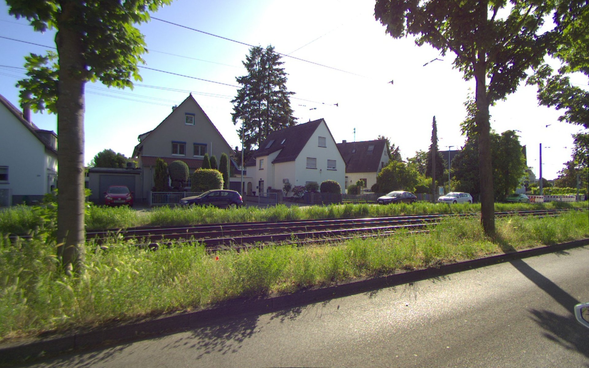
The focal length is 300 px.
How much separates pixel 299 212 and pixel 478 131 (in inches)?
334

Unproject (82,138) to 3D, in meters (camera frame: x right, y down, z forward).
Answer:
(-2.84, -0.61, 4.01)

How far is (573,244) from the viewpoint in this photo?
8422 mm

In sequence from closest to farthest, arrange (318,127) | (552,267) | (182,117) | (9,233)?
1. (552,267)
2. (9,233)
3. (182,117)
4. (318,127)

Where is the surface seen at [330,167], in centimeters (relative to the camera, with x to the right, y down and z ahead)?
(430, -228, 3845)

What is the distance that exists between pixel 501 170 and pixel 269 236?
50.4 metres

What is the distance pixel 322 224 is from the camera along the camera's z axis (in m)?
12.4

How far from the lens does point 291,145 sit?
121 ft

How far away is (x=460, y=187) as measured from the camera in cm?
4300

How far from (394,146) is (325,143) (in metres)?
28.8

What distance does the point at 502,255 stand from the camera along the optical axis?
6704 millimetres

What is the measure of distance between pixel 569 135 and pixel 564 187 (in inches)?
2707

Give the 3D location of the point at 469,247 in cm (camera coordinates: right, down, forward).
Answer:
(377, 128, 661)

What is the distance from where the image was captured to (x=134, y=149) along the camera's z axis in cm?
2906

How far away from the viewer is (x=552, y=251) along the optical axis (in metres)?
7.47

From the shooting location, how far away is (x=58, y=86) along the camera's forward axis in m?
3.78

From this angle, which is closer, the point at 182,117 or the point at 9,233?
the point at 9,233

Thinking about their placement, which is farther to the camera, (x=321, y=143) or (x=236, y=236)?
(x=321, y=143)

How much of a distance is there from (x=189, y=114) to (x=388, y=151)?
3639cm

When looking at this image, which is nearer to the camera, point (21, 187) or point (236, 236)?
point (236, 236)

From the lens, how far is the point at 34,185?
23.0m

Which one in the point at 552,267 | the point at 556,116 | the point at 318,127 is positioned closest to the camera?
the point at 552,267

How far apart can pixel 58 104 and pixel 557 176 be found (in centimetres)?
9609
